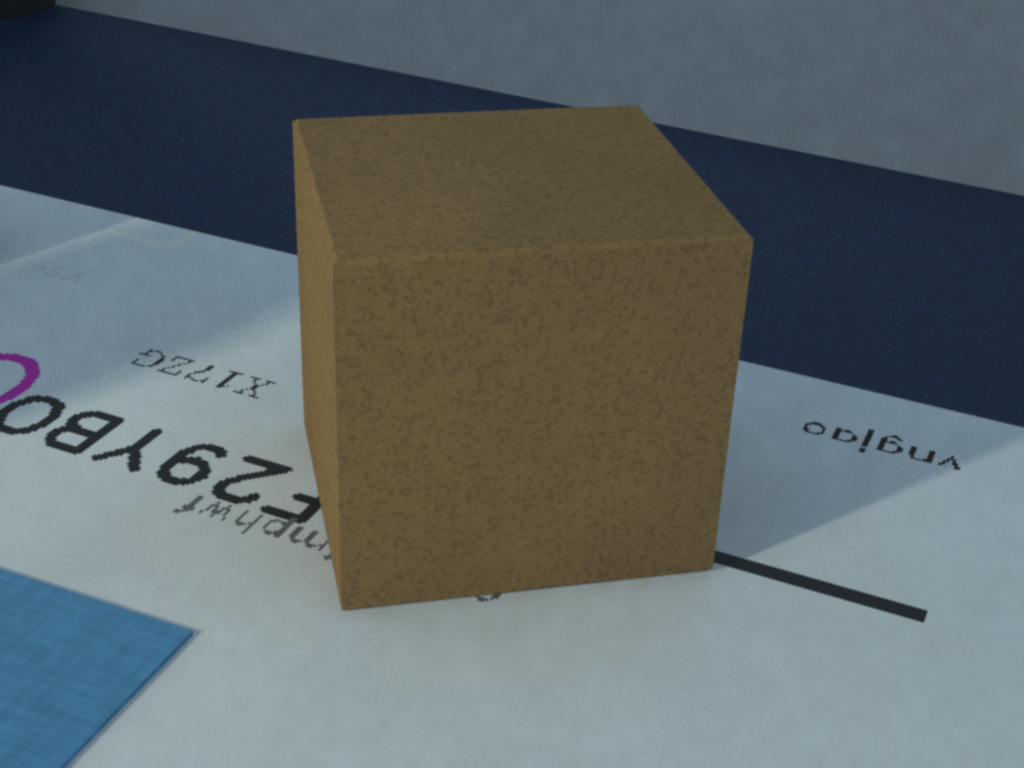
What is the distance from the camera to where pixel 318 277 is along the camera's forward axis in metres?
0.260

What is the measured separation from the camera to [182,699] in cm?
24.7

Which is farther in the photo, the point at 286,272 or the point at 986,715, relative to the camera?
the point at 286,272

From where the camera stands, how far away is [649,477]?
0.268m

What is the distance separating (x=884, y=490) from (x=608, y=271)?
0.096m

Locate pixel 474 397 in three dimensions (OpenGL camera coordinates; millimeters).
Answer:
(-6, -2, -251)

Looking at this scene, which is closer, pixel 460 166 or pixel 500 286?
pixel 500 286

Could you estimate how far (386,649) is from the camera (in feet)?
0.851

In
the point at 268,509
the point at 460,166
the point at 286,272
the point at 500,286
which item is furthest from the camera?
the point at 286,272

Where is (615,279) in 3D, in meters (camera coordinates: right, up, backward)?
(0.017, 0.017, -0.246)

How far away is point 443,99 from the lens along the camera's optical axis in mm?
2968

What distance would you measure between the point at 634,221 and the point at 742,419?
0.303 feet

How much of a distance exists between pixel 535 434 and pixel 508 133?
6.2 centimetres

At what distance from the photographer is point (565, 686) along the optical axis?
0.253 metres

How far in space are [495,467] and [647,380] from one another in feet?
0.098

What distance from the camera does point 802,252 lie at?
2.396 metres

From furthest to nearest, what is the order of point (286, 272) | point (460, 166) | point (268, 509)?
point (286, 272) > point (268, 509) > point (460, 166)

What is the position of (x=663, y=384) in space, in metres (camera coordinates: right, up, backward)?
(0.026, 0.000, -0.258)

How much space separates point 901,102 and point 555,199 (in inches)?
100.07

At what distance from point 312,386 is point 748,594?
92 mm

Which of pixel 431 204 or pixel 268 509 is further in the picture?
pixel 268 509

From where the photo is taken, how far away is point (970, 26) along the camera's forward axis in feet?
8.376

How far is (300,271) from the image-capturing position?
298mm
